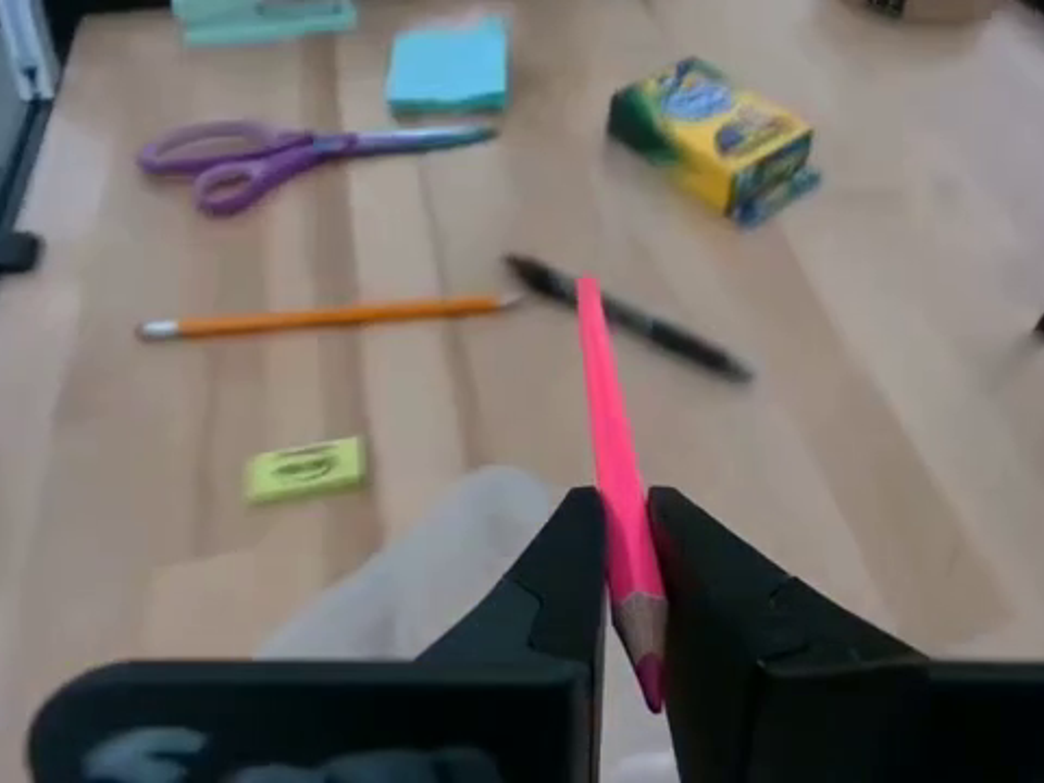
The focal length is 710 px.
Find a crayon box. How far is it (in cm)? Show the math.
Pixel: (710, 131)
Edges: (639, 81), (800, 193)
Apparent size = sqrt((800 - 639)^2 + (193 - 81)^2) = 196 px
Actual size ≈ 11.7 cm
Depth = focal length * actual size / apparent size = 710 * 11.7 / 196 = 42.4 cm
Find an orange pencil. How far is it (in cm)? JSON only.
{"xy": [468, 305], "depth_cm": 35.1}
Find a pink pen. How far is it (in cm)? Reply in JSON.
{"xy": [631, 564], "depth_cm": 9.0}
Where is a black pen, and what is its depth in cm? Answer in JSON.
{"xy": [551, 283], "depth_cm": 36.0}
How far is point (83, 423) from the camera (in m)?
0.312
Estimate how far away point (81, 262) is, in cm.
37.0
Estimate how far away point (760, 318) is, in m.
0.354
